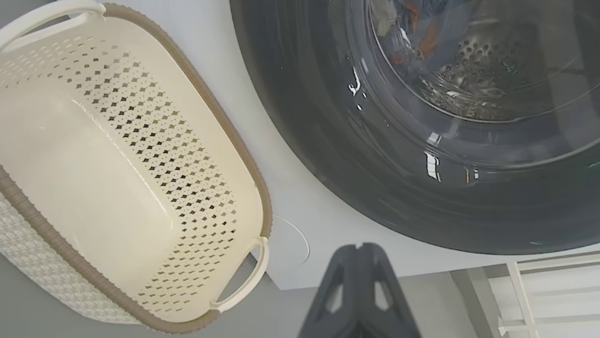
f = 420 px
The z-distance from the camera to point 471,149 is 391 mm.
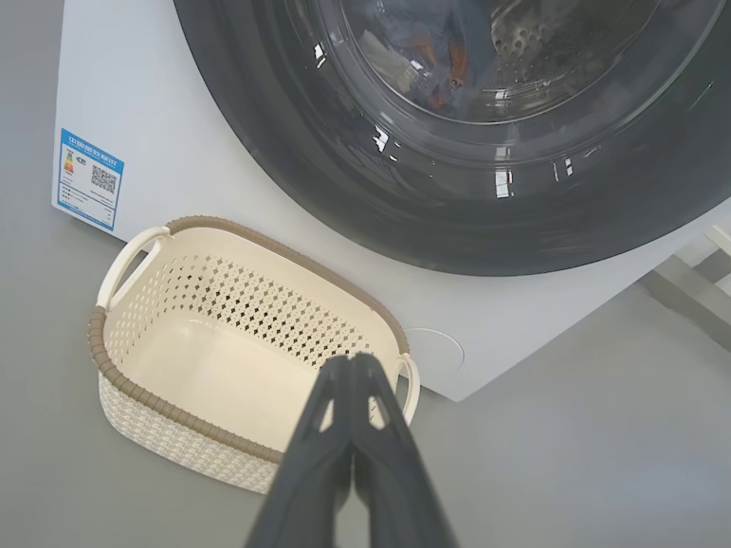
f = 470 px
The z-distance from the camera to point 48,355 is 418 mm.
